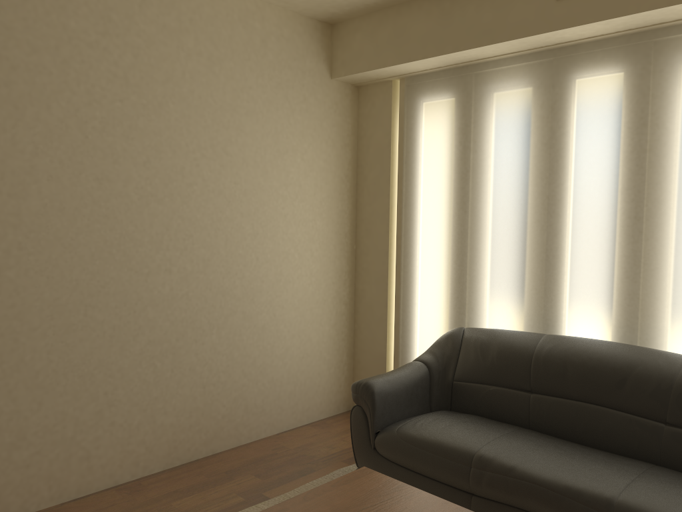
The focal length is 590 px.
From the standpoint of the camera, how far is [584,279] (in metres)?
3.45

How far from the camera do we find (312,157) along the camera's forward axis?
436 centimetres

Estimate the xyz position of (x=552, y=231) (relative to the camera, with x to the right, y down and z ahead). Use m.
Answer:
(1.28, -0.15, 3.57)

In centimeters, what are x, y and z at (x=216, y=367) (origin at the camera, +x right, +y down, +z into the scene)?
(-82, 72, 386)

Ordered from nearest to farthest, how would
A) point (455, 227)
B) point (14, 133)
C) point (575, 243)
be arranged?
point (14, 133), point (575, 243), point (455, 227)

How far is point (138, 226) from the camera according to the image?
11.2 feet

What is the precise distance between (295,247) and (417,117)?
1.28m

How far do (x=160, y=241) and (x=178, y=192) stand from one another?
1.05 ft

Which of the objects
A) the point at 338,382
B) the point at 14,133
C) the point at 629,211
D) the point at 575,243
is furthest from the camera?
the point at 338,382

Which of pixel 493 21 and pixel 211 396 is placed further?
pixel 211 396

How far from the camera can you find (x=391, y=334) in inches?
180

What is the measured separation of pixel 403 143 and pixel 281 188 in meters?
0.96

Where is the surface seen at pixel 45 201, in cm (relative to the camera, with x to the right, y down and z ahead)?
(-153, -28, 305)

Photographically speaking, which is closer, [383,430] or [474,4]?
[383,430]

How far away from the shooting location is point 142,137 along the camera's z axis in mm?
3404

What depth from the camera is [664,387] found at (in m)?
2.80

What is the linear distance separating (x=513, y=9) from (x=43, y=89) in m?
2.60

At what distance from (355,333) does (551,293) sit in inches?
67.5

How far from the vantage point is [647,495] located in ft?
7.85

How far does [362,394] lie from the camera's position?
331 cm

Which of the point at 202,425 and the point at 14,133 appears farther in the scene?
the point at 202,425

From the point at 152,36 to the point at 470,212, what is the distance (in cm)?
226

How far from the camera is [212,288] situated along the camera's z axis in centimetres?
381
